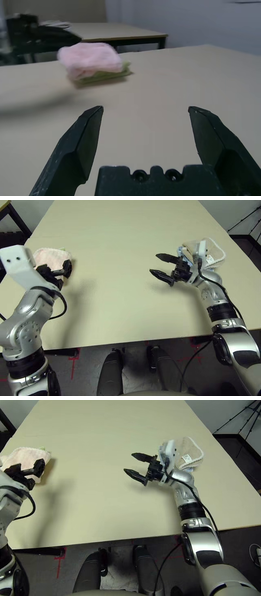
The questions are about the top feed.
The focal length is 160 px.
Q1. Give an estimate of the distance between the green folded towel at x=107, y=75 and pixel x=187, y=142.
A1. 0.320 metres

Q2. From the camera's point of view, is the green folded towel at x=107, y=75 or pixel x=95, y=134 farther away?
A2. the green folded towel at x=107, y=75

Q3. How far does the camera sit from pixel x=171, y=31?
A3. 1.592 metres

